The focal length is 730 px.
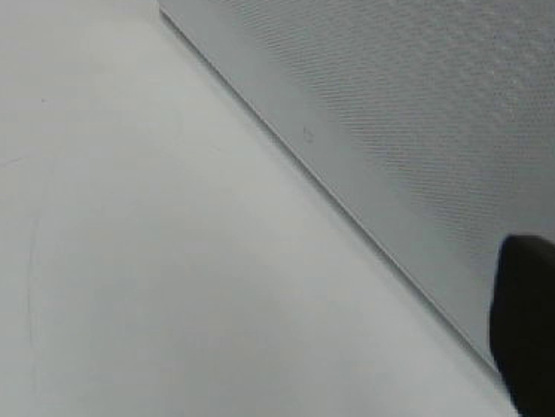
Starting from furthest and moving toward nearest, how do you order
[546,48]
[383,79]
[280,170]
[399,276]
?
[280,170]
[399,276]
[383,79]
[546,48]

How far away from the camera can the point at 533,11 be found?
265mm

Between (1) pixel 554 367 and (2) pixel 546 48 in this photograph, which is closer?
(1) pixel 554 367

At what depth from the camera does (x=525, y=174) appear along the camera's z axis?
1.005 ft

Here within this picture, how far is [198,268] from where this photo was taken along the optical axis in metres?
0.414

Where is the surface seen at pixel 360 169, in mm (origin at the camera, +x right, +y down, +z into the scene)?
(45, -22, 406)

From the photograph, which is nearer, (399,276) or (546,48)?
(546,48)

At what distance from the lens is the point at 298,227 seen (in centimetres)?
43.6

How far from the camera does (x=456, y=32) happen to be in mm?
299

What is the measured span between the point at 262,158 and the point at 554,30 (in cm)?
23.0

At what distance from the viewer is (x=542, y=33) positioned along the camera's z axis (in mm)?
267

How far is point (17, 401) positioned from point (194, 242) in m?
0.125

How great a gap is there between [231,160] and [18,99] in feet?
0.494

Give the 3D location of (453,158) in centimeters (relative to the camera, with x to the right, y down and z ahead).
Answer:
(7.8, -2.3, 33.8)

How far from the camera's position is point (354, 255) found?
42.9cm

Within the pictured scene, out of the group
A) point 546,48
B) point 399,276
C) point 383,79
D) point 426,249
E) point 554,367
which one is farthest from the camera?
point 399,276

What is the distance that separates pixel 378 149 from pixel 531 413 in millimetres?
270

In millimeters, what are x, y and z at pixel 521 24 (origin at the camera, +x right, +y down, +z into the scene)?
(88, -67, 272)

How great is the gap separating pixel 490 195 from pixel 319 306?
120mm

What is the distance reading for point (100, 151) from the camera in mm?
455

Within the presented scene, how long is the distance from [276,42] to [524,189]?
0.168 metres

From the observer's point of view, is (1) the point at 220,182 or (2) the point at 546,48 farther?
(1) the point at 220,182

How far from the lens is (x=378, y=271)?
42.5 centimetres
